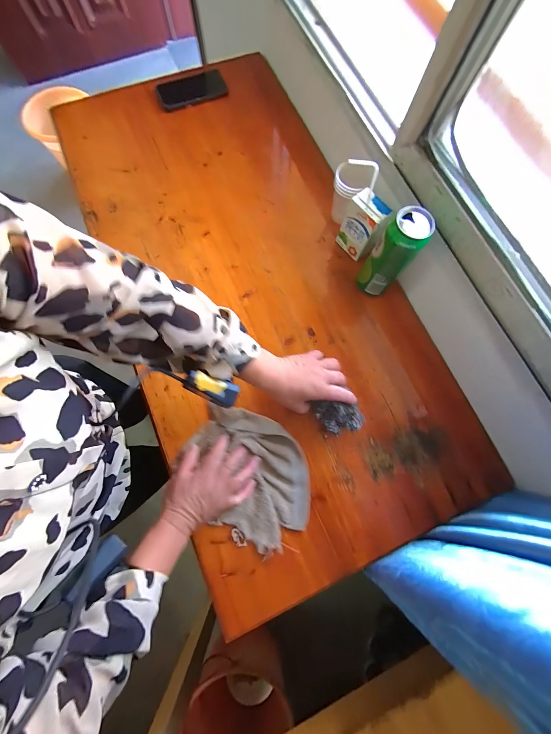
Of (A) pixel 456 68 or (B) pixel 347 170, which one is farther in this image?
(B) pixel 347 170

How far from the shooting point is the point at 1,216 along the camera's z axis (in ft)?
0.543

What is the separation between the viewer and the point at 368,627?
1.037 m

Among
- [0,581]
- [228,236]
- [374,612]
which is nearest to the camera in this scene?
[0,581]

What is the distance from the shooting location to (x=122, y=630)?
0.934 feet

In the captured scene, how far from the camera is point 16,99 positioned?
1342mm

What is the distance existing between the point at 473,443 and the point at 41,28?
2.538 meters

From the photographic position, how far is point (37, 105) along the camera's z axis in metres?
1.249

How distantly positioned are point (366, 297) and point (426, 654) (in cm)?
64.7

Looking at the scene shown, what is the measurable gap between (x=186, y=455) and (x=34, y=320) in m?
0.301

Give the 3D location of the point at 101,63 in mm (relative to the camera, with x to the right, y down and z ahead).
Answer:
(-1005, -1752, 1545)

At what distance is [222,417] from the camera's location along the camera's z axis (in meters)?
0.463

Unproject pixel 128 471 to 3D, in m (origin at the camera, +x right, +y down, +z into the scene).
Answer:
(-0.218, 0.155, 0.397)

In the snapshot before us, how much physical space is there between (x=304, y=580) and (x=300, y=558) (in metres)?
0.029

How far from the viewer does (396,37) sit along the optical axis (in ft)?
2.817

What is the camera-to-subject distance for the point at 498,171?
0.464m

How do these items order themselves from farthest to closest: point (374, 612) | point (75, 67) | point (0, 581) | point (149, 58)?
point (149, 58)
point (75, 67)
point (374, 612)
point (0, 581)

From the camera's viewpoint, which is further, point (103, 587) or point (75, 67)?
point (75, 67)

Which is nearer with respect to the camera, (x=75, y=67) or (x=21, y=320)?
(x=21, y=320)

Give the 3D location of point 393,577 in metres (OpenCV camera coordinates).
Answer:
(0.158, 0.282, 0.358)

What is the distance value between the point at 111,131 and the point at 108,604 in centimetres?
88.1

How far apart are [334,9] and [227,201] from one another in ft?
2.320

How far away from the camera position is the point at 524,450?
0.421 m
